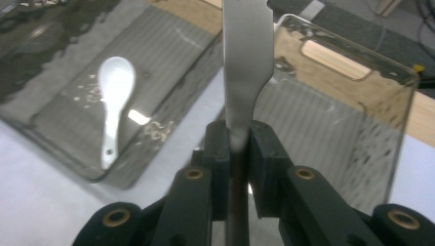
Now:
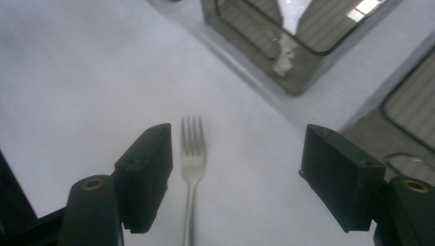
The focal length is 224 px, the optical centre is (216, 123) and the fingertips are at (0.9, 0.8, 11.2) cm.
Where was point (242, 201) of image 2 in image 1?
out of view
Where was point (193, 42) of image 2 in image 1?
[18, 151]
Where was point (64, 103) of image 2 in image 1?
out of view
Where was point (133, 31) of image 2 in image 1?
out of view
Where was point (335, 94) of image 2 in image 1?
[166, 177]
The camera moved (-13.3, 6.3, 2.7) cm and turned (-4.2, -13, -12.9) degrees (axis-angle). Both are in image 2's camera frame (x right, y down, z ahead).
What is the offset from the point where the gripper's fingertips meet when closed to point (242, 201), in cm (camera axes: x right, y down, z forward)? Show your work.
Match in image 1: out of view, so can't triangulate
Depth by eye ≈ 20.5 cm
Right of the camera = (x − centre x) × depth / focal length = (242 − 216) × 20.5 / 224 = 2.4 cm
Down from the camera = (y − centre y) × depth / focal length = (201 − 123) × 20.5 / 224 = 7.1 cm
From the fingertips = (right, down, depth) − fingertips = (2.4, 7.1, 20.5) − (0.9, 0.8, 11.2) = (1.5, 6.3, 9.3) cm
Between the fingers? no
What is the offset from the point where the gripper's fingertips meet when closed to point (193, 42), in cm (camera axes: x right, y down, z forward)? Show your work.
Match in image 1: (18, 151)
Lens distortion: small
Without the rotation = (18, 151) rotated by (4.2, 13, 12.9) degrees = (95, 99)
Shift in x = 95 − 193 = -98 px
Pixels from centre = 95 − 216 = -121 px
Depth = (focal length × move right − pixels from centre × move ahead) / shift = (224 × (-13.3) − (-121) × 2.7) / (-98) = (-2979.2 − (-326.7)) / (-98) = -2652.5 / (-98) = 27.1 cm
Right of the camera = (x − centre x) × depth / focal length = (193 − 216) × 27.1 / 224 = -2.8 cm
Down from the camera = (y − centre y) × depth / focal length = (42 − 123) × 27.1 / 224 = -9.8 cm
From the fingertips = (right, down, depth) − fingertips = (-2.8, -9.8, 27.1) − (0.9, 0.8, 11.2) = (-3.7, -10.6, 15.9) cm
Between the fingers? no
